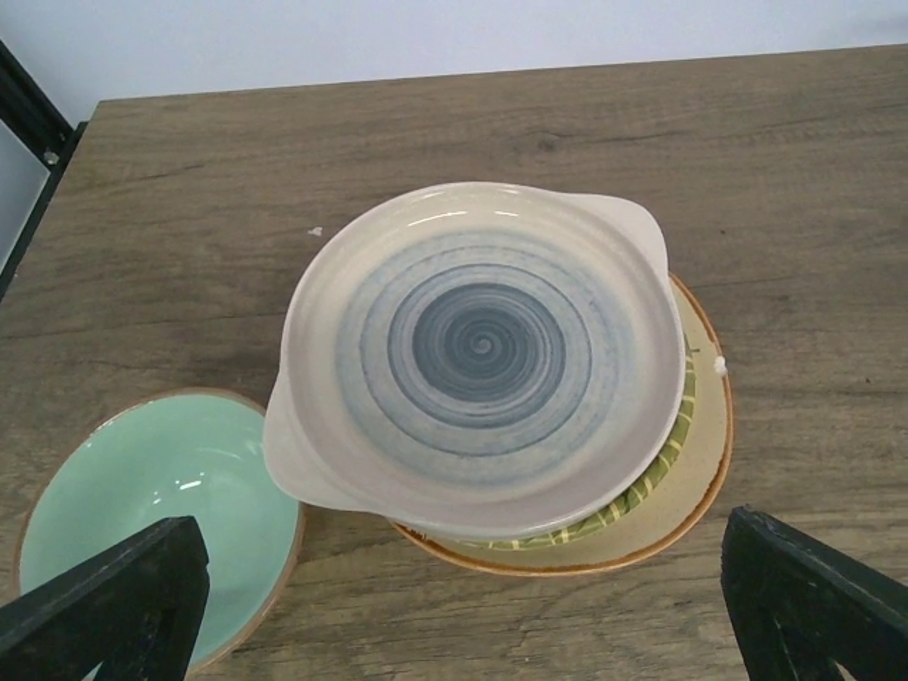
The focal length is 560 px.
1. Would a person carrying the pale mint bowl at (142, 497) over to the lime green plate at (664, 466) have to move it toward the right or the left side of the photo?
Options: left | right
right
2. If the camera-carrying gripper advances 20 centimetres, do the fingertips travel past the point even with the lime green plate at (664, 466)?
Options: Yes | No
Yes
